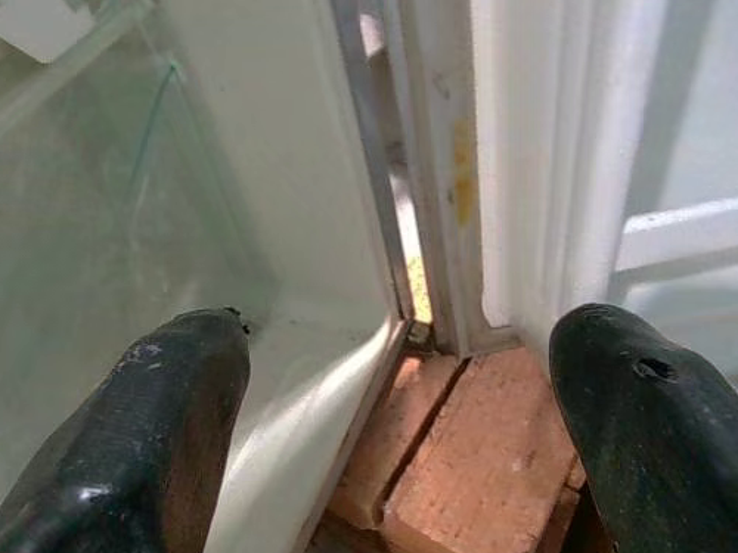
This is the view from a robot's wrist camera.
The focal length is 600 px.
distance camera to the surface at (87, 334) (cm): 29.9
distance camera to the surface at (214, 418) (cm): 8.1
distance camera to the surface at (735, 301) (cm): 24.9
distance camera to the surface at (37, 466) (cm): 5.9
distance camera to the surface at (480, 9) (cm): 22.7
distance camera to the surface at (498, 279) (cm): 33.8
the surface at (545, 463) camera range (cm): 38.1
